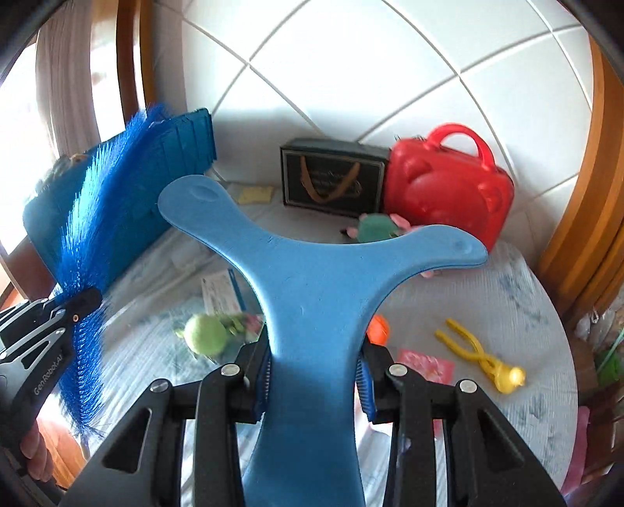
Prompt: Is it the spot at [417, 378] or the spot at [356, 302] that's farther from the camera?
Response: The spot at [356, 302]

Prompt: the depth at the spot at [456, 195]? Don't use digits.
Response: Forty-one centimetres

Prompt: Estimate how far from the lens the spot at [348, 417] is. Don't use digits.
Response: Eight centimetres

